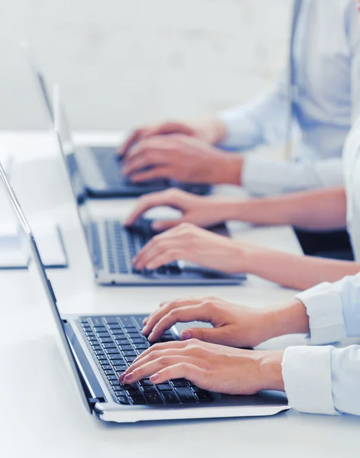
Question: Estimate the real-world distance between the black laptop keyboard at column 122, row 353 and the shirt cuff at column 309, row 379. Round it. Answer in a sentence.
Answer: It's about 0.2 m.

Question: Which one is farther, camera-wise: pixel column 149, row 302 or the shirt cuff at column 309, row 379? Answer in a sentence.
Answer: Pixel column 149, row 302 sits farther back.

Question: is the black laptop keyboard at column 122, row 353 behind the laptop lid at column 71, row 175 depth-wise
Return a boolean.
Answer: false

